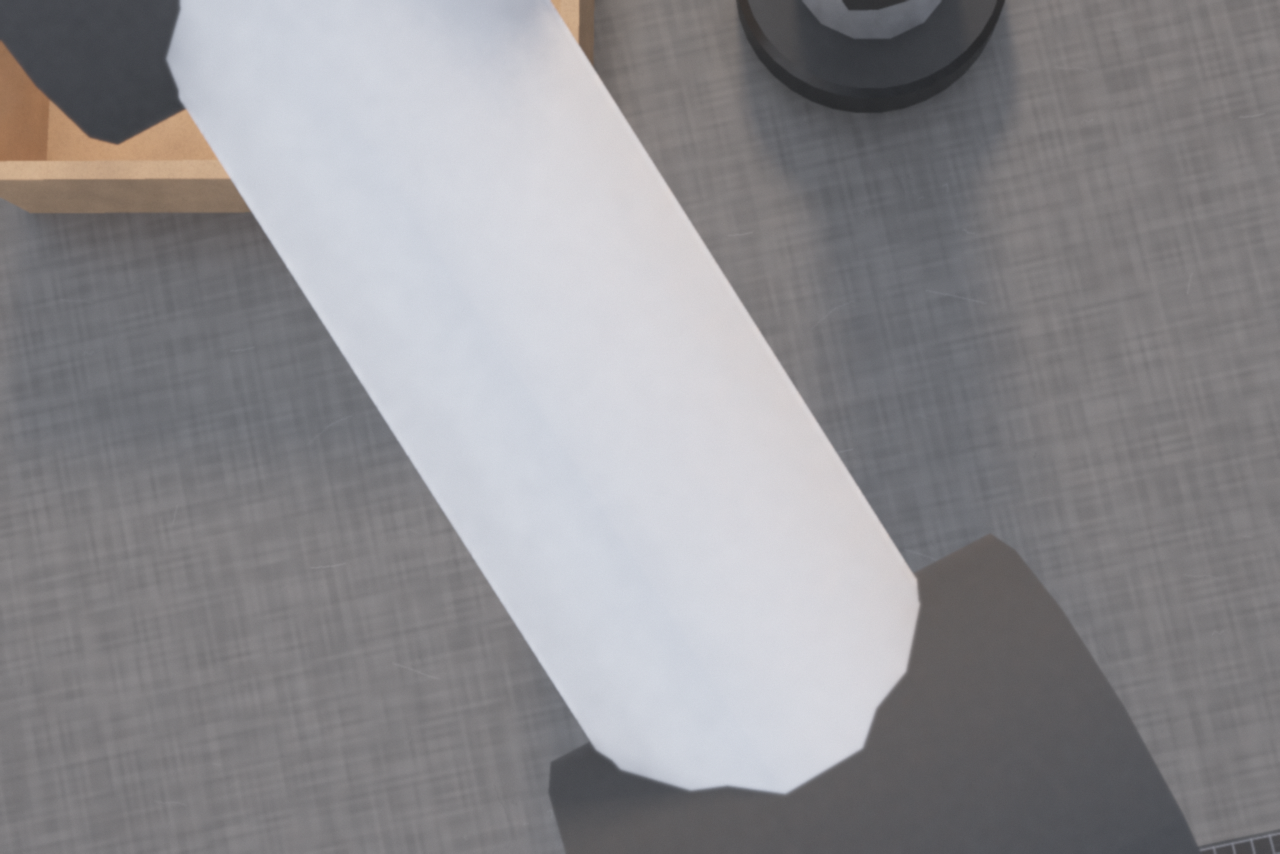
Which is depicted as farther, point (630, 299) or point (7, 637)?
point (7, 637)

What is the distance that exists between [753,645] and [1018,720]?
44 mm

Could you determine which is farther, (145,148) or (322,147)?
(145,148)

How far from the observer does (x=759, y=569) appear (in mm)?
284

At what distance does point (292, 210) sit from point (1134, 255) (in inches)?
26.40

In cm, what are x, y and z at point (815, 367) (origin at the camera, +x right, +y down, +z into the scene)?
(9.0, -3.0, 89.0)

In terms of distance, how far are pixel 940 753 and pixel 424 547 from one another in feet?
2.084

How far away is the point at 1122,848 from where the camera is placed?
0.274m

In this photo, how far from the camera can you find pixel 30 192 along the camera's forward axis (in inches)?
34.58

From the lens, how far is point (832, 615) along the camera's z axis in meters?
0.288

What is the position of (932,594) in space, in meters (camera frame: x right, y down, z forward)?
(0.051, 0.029, 0.303)

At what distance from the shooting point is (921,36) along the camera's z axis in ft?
2.847

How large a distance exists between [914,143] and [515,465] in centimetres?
65.1

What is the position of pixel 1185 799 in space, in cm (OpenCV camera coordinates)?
(26.9, 18.4, 85.8)

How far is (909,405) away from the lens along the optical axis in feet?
2.905

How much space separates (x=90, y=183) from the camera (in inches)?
33.75

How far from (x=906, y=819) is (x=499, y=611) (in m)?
0.624

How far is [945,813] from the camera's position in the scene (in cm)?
27.6

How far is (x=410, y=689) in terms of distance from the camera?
2.915 ft

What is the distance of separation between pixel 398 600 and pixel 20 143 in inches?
11.97
